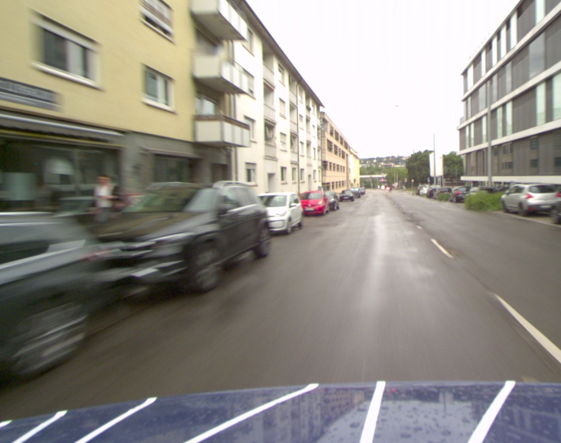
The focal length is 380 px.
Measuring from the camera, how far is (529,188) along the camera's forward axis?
617 inches

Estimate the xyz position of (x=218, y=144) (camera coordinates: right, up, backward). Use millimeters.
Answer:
(-2517, 3449, -18137)

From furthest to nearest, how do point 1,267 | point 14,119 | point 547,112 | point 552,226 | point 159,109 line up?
1. point 547,112
2. point 159,109
3. point 552,226
4. point 14,119
5. point 1,267

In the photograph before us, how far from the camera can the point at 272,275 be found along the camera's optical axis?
809 cm

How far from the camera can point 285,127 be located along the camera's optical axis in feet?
106

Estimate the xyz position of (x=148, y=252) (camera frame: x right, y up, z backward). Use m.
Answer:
(-1.68, -0.40, -5.94)

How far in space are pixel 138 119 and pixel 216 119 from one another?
369 cm

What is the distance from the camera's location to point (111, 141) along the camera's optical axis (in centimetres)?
1236

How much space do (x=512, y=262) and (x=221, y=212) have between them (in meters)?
5.96

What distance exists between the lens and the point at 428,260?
26.4 ft

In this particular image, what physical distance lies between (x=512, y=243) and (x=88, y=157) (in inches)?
532

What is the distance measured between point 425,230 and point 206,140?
9.71 meters

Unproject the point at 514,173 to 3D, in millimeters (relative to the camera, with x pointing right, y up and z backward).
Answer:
(20086, 3973, -28945)

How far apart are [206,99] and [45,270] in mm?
15577

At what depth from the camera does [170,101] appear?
51.8 feet

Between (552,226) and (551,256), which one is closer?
(551,256)

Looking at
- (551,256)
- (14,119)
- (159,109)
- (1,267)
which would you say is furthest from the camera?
(159,109)

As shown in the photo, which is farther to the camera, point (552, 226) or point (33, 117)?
point (552, 226)

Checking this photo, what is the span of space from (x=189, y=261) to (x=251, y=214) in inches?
117

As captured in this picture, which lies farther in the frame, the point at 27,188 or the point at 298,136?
the point at 298,136

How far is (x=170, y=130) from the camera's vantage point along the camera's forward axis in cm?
1561

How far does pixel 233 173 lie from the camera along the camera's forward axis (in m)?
21.5

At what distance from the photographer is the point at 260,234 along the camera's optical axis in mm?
9064
